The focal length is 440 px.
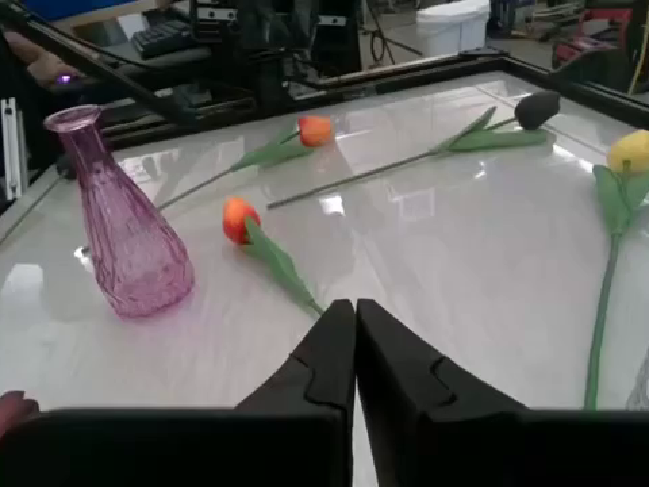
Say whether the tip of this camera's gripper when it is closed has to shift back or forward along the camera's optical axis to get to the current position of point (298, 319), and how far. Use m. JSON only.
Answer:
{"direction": "forward", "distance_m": 0.184}

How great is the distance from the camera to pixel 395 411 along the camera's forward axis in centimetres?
7.0

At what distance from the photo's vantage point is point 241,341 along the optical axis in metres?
0.28

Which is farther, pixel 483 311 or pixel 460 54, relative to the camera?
pixel 460 54

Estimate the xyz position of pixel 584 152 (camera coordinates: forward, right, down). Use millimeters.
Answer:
(425, 252, -88)

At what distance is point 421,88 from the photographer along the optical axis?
0.69m

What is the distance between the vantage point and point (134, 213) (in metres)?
0.30

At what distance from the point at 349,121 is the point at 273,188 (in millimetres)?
204

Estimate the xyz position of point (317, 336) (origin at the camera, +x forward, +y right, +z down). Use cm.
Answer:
(8.1, -0.1, 1.7)

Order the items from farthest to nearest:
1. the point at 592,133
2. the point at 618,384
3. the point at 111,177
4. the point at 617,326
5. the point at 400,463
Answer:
the point at 592,133
the point at 111,177
the point at 617,326
the point at 618,384
the point at 400,463

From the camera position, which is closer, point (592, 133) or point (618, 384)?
point (618, 384)

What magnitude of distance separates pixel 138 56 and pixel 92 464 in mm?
1208

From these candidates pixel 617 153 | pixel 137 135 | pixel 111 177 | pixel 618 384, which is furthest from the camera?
pixel 137 135

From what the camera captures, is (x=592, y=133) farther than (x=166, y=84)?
No

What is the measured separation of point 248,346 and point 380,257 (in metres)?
0.12

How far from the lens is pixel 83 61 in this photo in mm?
609

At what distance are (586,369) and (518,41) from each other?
480.3 cm

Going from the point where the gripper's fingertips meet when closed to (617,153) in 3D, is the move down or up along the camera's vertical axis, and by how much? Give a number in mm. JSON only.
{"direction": "up", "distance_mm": 96}

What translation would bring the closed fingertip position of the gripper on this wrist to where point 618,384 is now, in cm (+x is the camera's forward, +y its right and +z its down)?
(10.7, 13.8, 5.1)

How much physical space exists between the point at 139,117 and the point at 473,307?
70.3cm

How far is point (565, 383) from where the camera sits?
0.729 feet

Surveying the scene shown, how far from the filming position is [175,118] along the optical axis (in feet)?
2.22

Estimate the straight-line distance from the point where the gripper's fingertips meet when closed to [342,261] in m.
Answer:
0.23

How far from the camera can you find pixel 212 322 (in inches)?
12.04

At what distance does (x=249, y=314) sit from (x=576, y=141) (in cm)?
37.3

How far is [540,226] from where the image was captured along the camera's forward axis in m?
0.34

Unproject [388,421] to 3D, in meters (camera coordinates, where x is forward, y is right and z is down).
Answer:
(0.074, 0.011, 0.030)
